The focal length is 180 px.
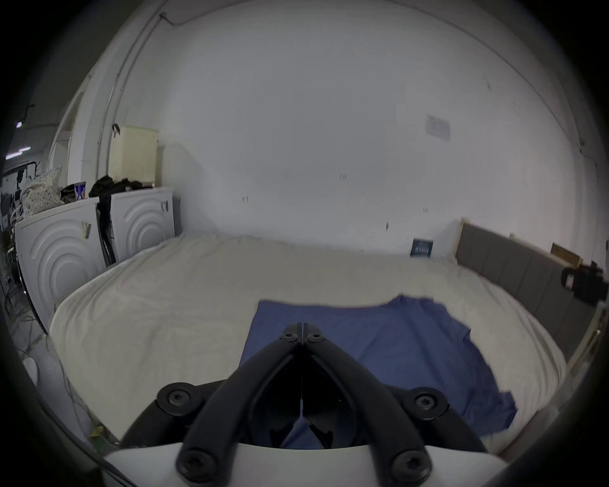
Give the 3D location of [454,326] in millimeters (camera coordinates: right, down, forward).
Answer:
(477, 263, 409)

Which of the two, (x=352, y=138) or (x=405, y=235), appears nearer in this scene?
(x=352, y=138)

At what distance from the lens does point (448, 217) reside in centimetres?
105.9

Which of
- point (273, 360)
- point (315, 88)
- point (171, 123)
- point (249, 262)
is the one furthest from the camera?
point (171, 123)

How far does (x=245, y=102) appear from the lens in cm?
97.7

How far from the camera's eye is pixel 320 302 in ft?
1.81

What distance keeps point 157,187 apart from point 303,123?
1360 mm

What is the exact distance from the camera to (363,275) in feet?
2.53

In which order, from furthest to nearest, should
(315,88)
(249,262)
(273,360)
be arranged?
(315,88) > (249,262) > (273,360)

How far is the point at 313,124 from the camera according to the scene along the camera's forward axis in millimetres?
995

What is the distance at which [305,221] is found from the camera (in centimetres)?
119.4

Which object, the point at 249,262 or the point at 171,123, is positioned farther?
the point at 171,123

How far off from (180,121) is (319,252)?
61.32 inches

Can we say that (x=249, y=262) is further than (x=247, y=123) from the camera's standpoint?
No

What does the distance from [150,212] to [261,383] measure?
4.438ft

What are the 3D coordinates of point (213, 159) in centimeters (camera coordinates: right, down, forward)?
(-66.7, -62.3, 112.3)

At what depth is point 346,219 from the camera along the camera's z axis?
1.16m

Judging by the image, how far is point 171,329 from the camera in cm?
34.6

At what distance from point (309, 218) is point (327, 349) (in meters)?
1.13

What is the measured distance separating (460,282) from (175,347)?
1.18 m

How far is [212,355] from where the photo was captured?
0.31 m

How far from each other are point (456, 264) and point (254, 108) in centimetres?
175.1

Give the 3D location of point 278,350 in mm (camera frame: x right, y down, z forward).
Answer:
(-12, 50, 76)
